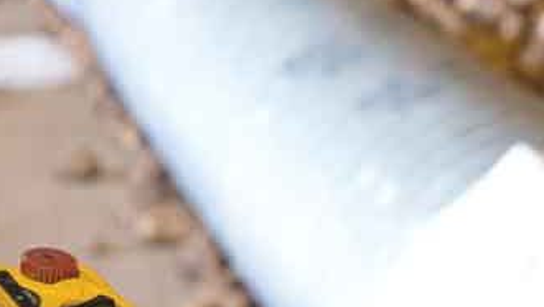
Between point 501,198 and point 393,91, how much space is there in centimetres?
25

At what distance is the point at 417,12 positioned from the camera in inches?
72.3

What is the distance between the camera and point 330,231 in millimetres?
1301

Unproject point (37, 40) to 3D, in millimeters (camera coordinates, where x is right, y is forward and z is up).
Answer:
(-371, 2309, 179)

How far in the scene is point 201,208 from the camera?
1603 mm

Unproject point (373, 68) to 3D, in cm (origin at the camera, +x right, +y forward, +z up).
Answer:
(10, 143, 8)

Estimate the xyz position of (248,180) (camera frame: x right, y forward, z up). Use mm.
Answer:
(-24, 1449, -27)

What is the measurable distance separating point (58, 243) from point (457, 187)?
648 millimetres

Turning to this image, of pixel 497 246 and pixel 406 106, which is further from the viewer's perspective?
pixel 406 106

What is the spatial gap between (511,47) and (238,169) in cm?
50

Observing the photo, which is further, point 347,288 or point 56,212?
point 56,212

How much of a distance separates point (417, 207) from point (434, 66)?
24 centimetres

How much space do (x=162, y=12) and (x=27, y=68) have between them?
1.81 feet

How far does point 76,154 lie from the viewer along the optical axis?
75.3 inches

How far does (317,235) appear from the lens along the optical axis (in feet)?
4.33

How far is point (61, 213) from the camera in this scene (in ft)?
5.91

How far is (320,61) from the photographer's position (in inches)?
57.7

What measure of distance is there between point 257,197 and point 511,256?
376 mm

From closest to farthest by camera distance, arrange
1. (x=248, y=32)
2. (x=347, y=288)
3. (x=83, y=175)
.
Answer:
(x=347, y=288), (x=248, y=32), (x=83, y=175)

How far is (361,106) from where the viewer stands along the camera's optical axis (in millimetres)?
1384

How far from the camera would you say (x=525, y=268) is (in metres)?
1.09

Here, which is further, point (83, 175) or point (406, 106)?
point (83, 175)

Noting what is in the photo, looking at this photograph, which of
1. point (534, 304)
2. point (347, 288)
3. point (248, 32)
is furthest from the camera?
point (248, 32)
